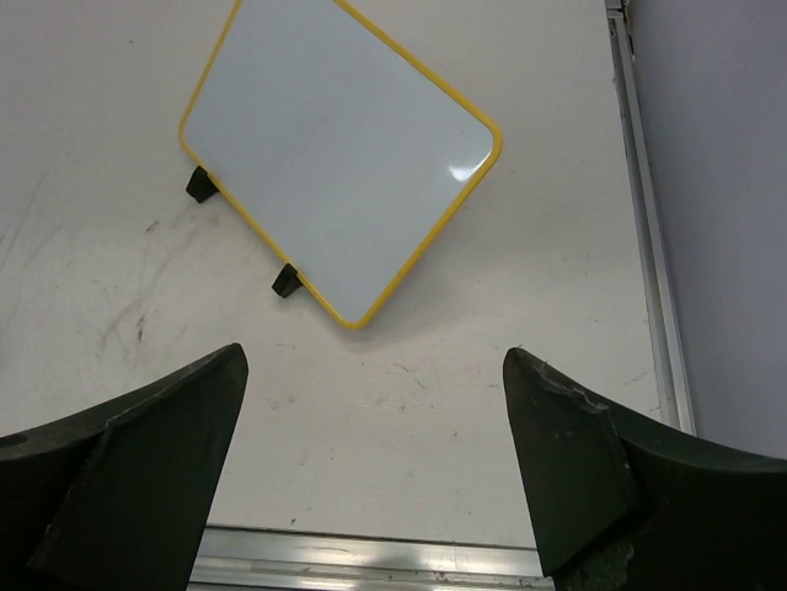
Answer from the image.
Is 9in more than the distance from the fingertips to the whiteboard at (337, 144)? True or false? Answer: false
